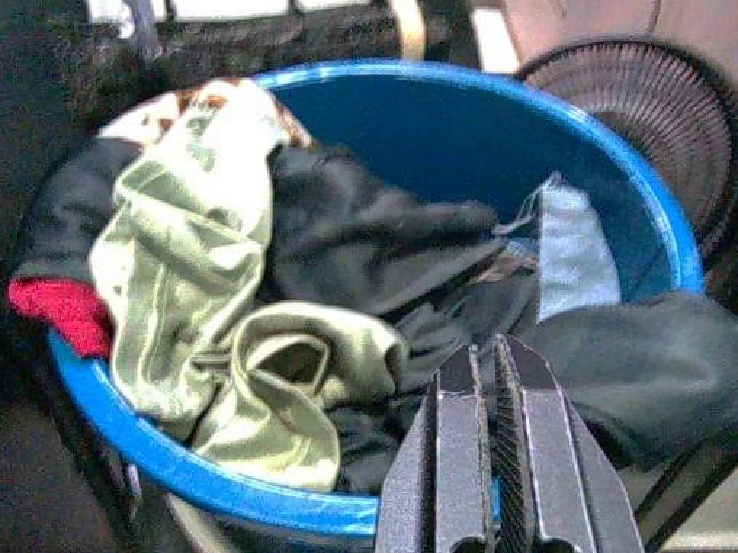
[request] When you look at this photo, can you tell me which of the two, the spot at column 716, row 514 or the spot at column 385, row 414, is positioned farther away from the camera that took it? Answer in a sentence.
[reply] Of the two, the spot at column 716, row 514 and the spot at column 385, row 414, the farther is the spot at column 716, row 514.
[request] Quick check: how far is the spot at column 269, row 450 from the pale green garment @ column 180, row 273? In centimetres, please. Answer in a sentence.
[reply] A string stretched from the spot at column 269, row 450 to the pale green garment @ column 180, row 273 would measure 9.9 cm.
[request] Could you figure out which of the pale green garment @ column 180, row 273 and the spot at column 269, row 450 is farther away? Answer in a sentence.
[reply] From the camera's viewpoint, the farther of the pale green garment @ column 180, row 273 and the spot at column 269, row 450 is the pale green garment @ column 180, row 273.
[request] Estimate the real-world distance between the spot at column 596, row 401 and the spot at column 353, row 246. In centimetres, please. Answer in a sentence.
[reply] The real-world distance between the spot at column 596, row 401 and the spot at column 353, row 246 is approximately 20.1 cm.
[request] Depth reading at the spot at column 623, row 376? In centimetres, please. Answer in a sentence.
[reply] Measured from the camera, the spot at column 623, row 376 is 19.6 cm away.
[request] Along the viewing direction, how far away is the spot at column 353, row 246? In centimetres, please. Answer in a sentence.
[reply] The camera depth at the spot at column 353, row 246 is 36.1 cm.
